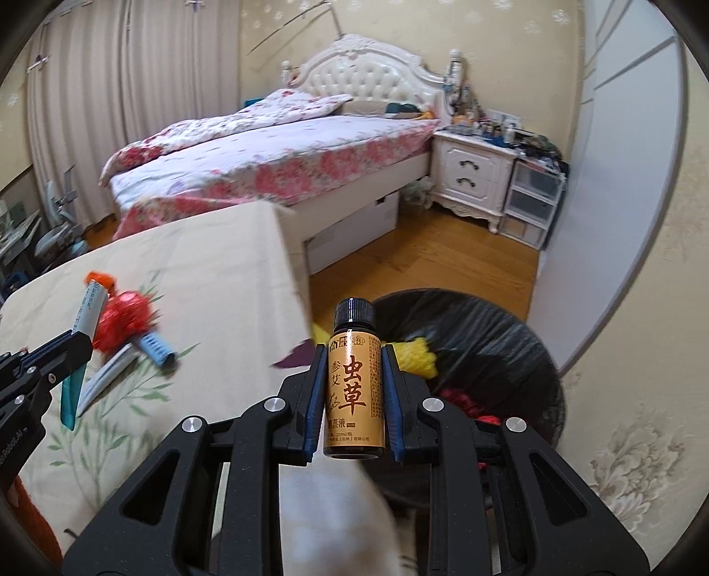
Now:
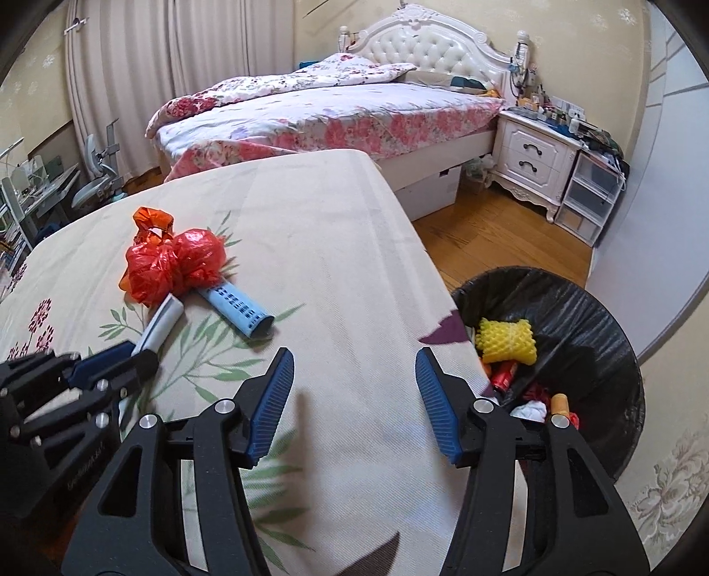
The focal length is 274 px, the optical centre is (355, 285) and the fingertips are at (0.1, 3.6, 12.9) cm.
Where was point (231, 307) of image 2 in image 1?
[151, 348]
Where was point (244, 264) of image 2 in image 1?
[165, 314]
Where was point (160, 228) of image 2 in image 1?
[106, 289]
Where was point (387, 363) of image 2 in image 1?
[249, 384]
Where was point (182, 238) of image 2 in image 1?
[120, 299]
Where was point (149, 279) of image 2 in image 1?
[100, 331]
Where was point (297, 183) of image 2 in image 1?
[208, 242]
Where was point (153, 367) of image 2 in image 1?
[104, 392]
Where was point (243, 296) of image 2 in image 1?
[161, 339]
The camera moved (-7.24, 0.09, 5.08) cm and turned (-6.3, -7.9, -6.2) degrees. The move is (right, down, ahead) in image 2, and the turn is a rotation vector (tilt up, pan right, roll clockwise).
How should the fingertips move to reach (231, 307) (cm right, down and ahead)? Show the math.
In image 1: (151, 348)
Lens distortion: too large to triangulate
Estimated depth ≈ 15.2 cm
Right of the camera ≈ -7.4 cm
Down from the camera ≈ 1.3 cm
From the fingertips = (right, down, depth) − fingertips = (-7.4, 1.3, 15.2) − (0.1, 3.6, 12.9) = (-7.5, -2.3, 2.3) cm
Between the fingers? no
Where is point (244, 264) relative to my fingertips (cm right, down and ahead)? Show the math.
In image 1: (165, 314)
Lens distortion: too large to triangulate
Estimated depth ≈ 19.5 cm
Right of the camera ≈ -8.4 cm
Down from the camera ≈ -1.6 cm
From the fingertips = (right, down, depth) − fingertips = (-8.4, -1.6, 19.5) − (0.1, 3.6, 12.9) = (-8.5, -5.2, 6.6) cm
Between the fingers? no
